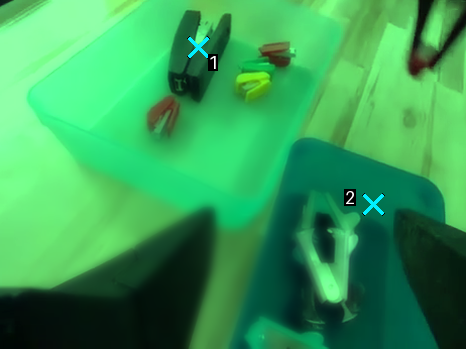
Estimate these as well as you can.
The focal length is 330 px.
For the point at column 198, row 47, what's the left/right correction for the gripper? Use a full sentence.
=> With respect to the gripper tips, the lateral displacement of the point at column 198, row 47 is 3.7 inches left.
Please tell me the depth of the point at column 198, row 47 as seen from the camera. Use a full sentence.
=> The z-distance from the camera to the point at column 198, row 47 is 13.9 inches.
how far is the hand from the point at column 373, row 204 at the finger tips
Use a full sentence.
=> The point at column 373, row 204 sits 7.9 inches from the gripper's fingertips.
